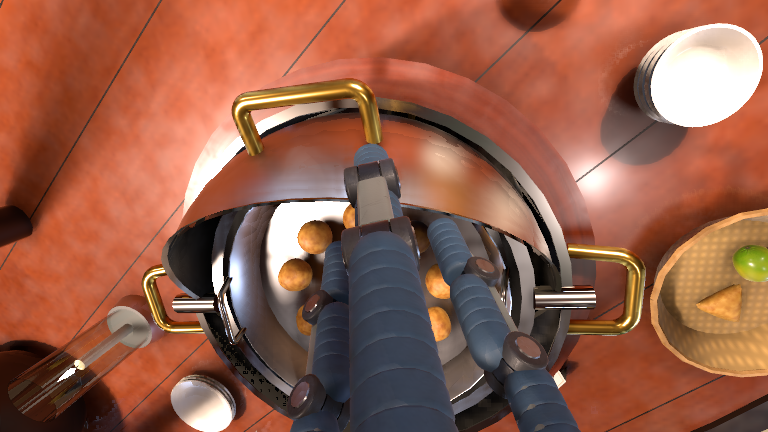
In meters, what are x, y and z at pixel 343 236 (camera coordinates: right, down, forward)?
(-0.010, 0.005, 0.093)

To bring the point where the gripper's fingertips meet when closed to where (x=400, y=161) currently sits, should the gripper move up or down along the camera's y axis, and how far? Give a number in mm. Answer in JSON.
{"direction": "up", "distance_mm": 47}

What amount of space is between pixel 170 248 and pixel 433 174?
0.837ft

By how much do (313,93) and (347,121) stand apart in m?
0.058

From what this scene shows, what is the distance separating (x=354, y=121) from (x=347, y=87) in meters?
0.060

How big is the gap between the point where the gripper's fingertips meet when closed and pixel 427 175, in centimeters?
10.7

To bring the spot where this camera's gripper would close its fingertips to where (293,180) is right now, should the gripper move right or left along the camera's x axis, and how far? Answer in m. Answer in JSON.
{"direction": "left", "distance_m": 0.065}

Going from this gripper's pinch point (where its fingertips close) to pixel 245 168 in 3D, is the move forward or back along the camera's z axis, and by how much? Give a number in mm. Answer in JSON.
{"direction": "forward", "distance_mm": 119}

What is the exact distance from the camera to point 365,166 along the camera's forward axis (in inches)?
5.10

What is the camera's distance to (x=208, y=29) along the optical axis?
0.602 metres

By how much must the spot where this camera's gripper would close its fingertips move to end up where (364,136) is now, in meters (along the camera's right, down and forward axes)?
(-0.017, -0.069, 0.118)

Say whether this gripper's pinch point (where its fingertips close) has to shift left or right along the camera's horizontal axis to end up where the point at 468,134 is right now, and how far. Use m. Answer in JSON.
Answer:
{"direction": "right", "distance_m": 0.076}

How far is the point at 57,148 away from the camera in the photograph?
723 mm

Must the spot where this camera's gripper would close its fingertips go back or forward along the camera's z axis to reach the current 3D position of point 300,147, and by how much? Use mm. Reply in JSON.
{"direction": "forward", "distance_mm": 113}

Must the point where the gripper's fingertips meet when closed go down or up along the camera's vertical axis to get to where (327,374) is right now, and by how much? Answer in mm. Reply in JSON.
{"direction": "down", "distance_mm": 47}

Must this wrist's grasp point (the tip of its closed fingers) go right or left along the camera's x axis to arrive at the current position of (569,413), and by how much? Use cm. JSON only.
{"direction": "right", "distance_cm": 5.1}

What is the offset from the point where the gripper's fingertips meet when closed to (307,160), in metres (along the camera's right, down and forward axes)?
(-0.058, -0.047, 0.099)

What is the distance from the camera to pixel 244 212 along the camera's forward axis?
0.426 metres

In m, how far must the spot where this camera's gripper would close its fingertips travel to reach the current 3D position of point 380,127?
0.129

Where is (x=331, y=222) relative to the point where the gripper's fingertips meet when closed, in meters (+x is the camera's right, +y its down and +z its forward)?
(-0.063, 0.001, 0.262)
